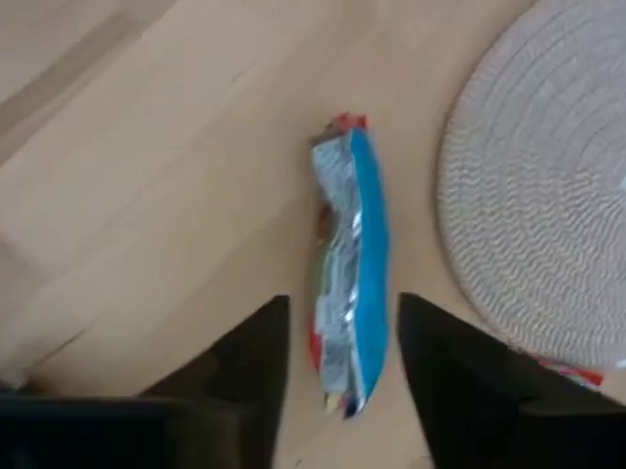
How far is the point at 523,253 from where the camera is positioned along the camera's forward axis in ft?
0.753

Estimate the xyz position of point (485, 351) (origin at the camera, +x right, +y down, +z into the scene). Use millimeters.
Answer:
(30, 20, 75)

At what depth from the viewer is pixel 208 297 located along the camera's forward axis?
0.665 feet

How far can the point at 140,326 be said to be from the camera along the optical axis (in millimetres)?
197

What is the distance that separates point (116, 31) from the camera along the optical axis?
182 mm

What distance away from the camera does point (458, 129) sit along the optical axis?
0.711 ft

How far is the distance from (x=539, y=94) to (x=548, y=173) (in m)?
0.041

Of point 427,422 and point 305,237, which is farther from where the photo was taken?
point 305,237

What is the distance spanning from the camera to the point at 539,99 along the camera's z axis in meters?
0.222

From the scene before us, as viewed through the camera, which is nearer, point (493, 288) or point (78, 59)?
point (78, 59)

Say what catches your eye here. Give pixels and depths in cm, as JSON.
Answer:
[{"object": "blue granola bar", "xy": [347, 266], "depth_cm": 18.8}]

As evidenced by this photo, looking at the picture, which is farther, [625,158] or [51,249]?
[625,158]

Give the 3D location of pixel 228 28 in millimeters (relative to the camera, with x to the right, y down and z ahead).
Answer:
(-39, -95, 192)

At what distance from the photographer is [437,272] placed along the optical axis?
0.228 metres

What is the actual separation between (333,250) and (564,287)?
13.9cm

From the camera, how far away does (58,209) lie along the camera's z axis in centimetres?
18.4

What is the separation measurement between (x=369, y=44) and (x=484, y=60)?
6.0 cm

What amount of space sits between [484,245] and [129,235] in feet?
0.582
